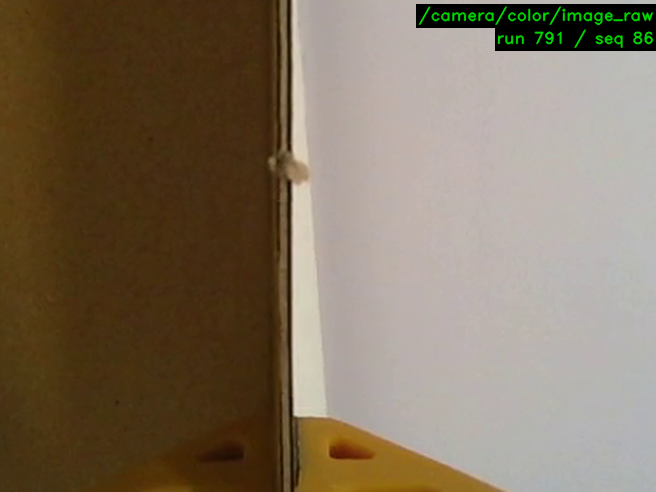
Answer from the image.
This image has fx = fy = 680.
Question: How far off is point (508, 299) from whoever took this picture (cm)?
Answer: Seen from the camera, point (508, 299) lies at a depth of 52.0 centimetres.

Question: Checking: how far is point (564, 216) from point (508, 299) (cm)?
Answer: From point (564, 216) to point (508, 299) it is 7.5 centimetres.

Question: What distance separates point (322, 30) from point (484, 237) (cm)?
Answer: Measured in 3D, the distance from point (322, 30) to point (484, 237) is 19.5 centimetres.

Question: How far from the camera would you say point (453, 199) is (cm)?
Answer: Point (453, 199) is at a depth of 51.0 centimetres.

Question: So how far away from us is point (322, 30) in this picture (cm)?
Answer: Point (322, 30) lies at roughly 49.8 centimetres from the camera.

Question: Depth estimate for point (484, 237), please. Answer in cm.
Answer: The z-distance from the camera to point (484, 237) is 51.2 centimetres.

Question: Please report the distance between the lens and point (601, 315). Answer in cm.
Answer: Point (601, 315) lies at roughly 50.6 centimetres from the camera.

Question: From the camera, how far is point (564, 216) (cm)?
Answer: As far as I can tell, point (564, 216) is 49.4 centimetres from the camera.

